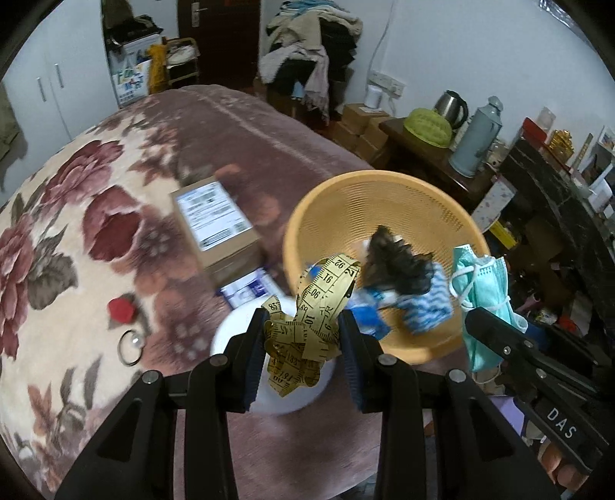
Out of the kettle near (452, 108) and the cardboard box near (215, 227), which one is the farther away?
the kettle
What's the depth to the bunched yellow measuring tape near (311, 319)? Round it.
11 centimeters.
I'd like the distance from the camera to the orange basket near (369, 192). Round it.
The camera is 35 centimeters from the orange basket near (369, 192).
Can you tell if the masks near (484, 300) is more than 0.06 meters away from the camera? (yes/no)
yes
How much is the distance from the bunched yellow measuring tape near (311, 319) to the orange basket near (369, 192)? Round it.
Roughly 29 centimeters.
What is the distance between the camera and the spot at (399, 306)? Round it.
I'd say 32 centimeters.
